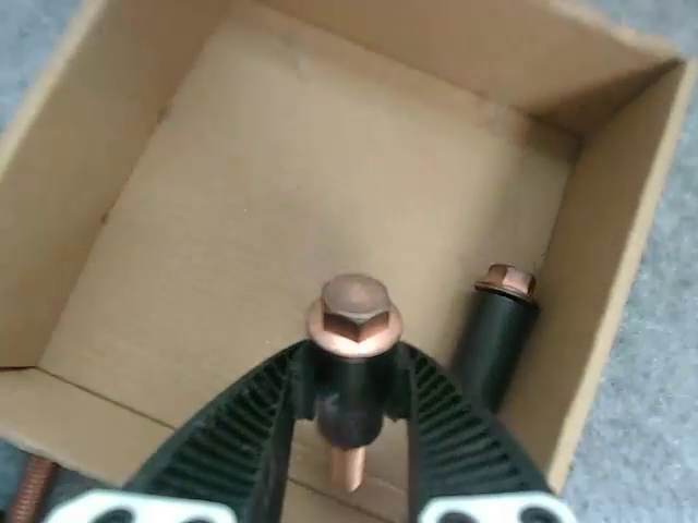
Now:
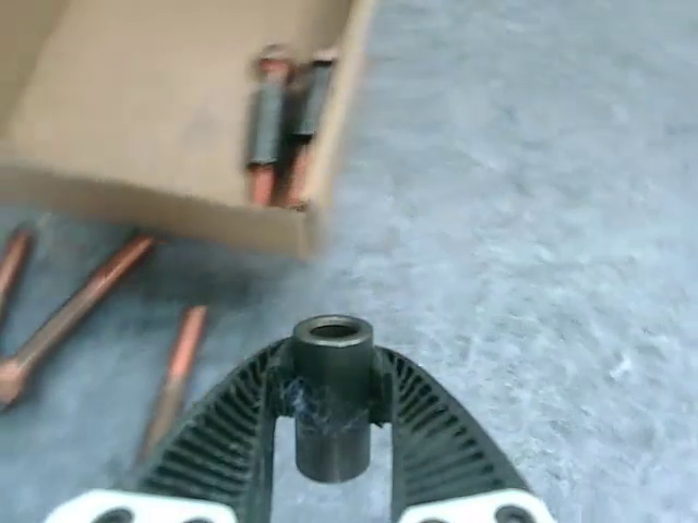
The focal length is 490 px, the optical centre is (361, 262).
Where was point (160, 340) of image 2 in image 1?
out of view
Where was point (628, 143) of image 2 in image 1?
out of view
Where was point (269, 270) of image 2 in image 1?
out of view
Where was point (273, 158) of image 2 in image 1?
hidden
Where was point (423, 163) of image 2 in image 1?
[609, 441]
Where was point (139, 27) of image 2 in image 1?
[269, 161]
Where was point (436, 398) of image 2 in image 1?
on the gripper
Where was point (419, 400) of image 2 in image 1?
on the gripper
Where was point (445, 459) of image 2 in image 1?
on the gripper
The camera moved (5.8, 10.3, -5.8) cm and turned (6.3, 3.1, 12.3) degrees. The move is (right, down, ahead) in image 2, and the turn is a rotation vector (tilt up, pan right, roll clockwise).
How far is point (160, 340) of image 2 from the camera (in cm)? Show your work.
In image 1: out of view, so can't triangulate
Depth by eye ~ 19.3 cm
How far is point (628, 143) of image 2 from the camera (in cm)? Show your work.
In image 1: out of view, so can't triangulate
Depth by eye ~ 22.6 cm
